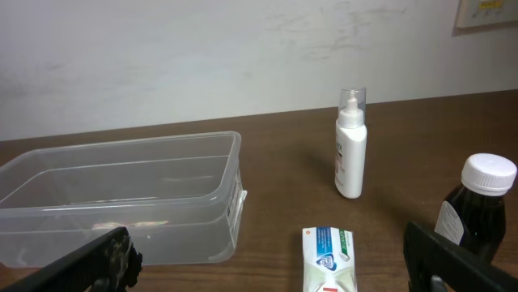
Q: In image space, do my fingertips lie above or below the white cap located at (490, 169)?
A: below
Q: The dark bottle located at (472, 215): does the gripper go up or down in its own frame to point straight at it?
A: down
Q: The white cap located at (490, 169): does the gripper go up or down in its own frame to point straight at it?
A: down
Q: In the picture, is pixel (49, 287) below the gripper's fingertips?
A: yes
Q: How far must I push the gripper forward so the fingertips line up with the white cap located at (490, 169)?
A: 0.097 meters
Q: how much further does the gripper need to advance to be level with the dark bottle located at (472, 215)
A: 0.097 meters
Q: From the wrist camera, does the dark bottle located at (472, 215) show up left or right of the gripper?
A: right
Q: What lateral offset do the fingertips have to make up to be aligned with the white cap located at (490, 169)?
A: right 0.172 meters
